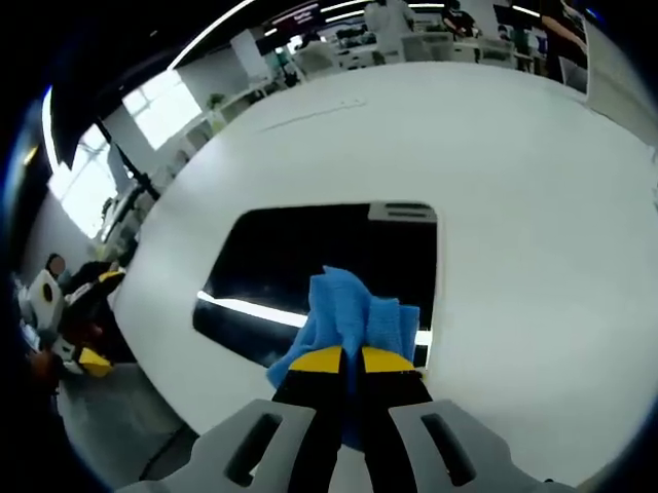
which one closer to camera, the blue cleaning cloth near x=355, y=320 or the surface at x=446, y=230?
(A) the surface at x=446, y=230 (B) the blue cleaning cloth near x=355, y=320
B
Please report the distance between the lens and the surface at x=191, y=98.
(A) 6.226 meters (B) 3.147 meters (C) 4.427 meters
B
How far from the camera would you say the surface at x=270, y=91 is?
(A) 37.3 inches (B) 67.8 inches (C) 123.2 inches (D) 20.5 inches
C
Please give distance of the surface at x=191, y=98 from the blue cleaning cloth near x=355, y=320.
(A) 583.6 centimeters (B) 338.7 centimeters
A
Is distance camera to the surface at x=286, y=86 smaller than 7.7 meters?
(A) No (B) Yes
B
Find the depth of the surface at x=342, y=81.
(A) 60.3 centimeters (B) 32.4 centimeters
A
